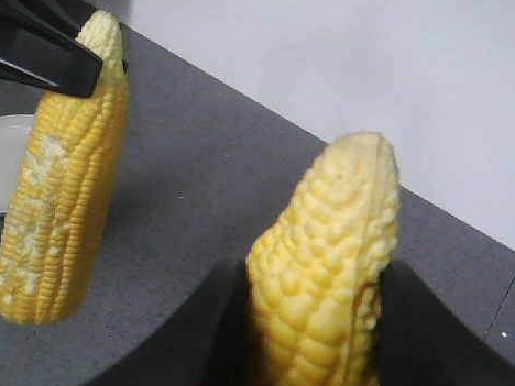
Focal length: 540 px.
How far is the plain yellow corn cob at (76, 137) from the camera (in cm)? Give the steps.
Physical size ≈ 17.7 cm
Edge pixels: (28, 322), (109, 13)
Size in the image = √((109 - 28)² + (322 - 13)²) = 319 px
Distance = focal length · physical size / size in the image = 540 · 17.7 / 319 = 30.0 cm
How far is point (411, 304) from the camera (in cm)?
9.4
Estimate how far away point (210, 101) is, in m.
0.94
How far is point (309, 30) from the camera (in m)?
0.85
